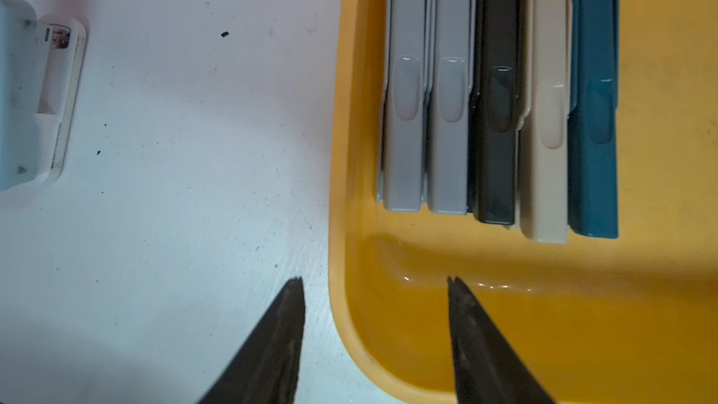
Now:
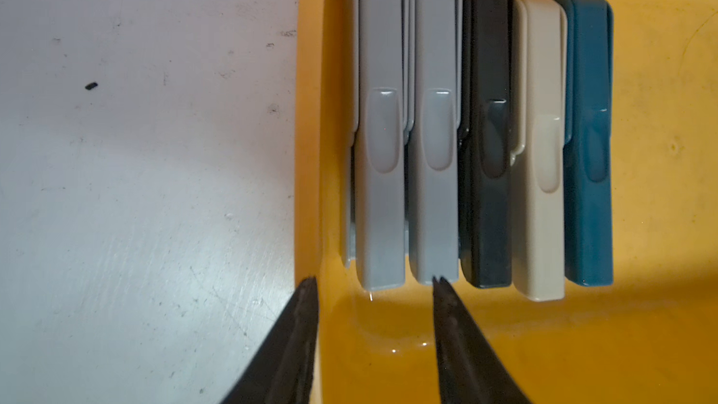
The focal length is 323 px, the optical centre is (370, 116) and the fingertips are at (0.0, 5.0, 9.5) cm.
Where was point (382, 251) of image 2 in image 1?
[401, 182]
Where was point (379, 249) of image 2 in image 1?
[399, 180]
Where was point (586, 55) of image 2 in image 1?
[593, 32]
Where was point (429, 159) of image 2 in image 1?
[443, 112]
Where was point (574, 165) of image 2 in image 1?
[579, 128]
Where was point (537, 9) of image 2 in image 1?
out of view
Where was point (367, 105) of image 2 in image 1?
[394, 68]
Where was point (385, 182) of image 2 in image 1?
[407, 128]
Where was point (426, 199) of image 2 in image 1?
[440, 144]
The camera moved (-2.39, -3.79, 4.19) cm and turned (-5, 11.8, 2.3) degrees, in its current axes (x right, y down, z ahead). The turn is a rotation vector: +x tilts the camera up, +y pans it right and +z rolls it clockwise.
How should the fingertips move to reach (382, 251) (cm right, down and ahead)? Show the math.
In image 1: (401, 182)
Lens distortion: small
Without the rotation = (401, 182) rotated by (5, -11.8, -2.3) degrees = (336, 153)
Shift in y = 153 - 251 = -98 px
Pixels from centre = 153 - 116 = 37 px
Depth = (focal length * move down - pixels from centre * move ahead) / shift = (323 * (-3.79) - 37 * 4.19) / (-98) = (-1224.17 - 155.03) / (-98) = -1379.2 / (-98) = 14.1 cm
Right of the camera ~ 0.5 cm
Down from the camera ~ 5.5 cm
From the fingertips = (right, down, depth) - fingertips = (0.5, 5.5, 14.1) - (0.0, 5.0, 9.5) = (0.5, 0.5, 4.6) cm
Would the fingertips close on that exact spot? no
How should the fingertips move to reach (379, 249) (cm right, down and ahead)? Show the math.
In image 1: (399, 180)
Lens distortion: small
Without the rotation = (399, 180) rotated by (5, -11.8, -2.3) degrees = (334, 151)
Shift in y = 151 - 249 = -98 px
Pixels from centre = 151 - 116 = 35 px
Depth = (focal length * move down - pixels from centre * move ahead) / shift = (323 * (-3.79) - 35 * 4.19) / (-98) = (-1224.17 - 146.65) / (-98) = -1370.82 / (-98) = 14.0 cm
Right of the camera ~ 0.4 cm
Down from the camera ~ 5.4 cm
From the fingertips = (right, down, depth) - fingertips = (0.4, 5.4, 14.0) - (0.0, 5.0, 9.5) = (0.4, 0.4, 4.5) cm
Would the fingertips close on that exact spot? no
